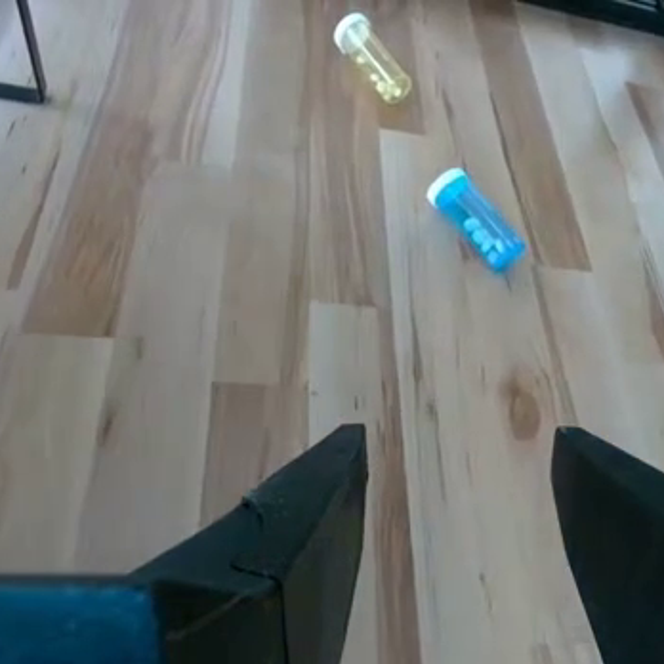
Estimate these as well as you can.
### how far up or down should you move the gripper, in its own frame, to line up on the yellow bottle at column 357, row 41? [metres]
Move the gripper 0.110 m up.

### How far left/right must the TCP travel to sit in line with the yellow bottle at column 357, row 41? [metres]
Around 0.050 m to the left.

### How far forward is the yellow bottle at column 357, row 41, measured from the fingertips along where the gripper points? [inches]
It's 14.5 in.

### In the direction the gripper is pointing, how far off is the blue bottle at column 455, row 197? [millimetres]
Roughly 277 mm.

